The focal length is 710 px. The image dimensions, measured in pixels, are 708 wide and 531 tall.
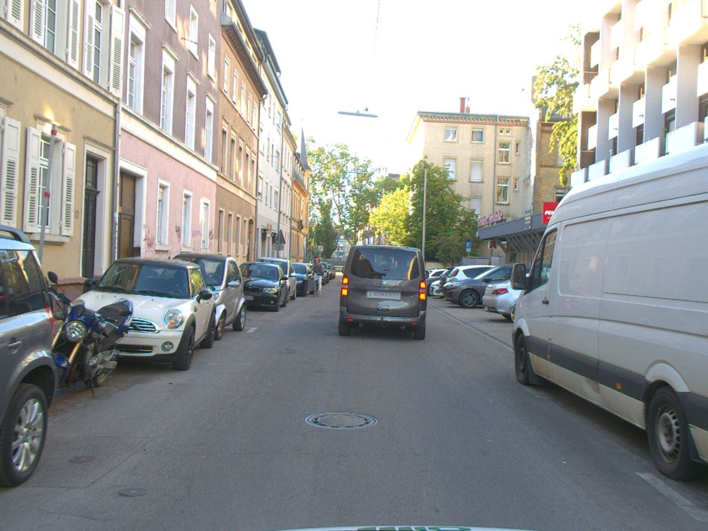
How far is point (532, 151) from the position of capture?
64106mm

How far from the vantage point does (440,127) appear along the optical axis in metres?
67.1

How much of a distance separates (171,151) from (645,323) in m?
19.2

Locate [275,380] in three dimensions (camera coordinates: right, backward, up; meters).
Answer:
(-1.00, -9.21, -1.41)

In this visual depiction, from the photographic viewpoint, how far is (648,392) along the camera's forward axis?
19.5 feet

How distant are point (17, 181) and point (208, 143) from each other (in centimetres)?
1673

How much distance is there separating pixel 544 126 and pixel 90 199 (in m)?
53.8

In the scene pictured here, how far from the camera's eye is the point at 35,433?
4.95 meters

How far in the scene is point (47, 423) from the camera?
17.0ft

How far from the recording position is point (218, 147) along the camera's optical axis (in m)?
30.5

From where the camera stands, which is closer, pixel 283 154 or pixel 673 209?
pixel 673 209

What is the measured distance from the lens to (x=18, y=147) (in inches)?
500

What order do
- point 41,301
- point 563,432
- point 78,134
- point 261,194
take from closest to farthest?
point 41,301 < point 563,432 < point 78,134 < point 261,194

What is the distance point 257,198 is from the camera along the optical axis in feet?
138

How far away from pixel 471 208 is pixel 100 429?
56552 mm

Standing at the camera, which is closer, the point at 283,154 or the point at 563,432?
the point at 563,432

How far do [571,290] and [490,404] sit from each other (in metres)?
1.53

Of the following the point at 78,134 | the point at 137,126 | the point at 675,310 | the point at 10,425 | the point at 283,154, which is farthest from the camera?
the point at 283,154

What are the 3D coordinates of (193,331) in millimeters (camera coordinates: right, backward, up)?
(-2221, -9973, -875)

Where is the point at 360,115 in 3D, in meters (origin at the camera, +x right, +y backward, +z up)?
(0.23, -24.41, 4.90)

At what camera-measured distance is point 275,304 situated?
2188 centimetres

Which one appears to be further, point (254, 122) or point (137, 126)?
point (254, 122)

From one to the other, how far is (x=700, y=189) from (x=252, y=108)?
119 ft
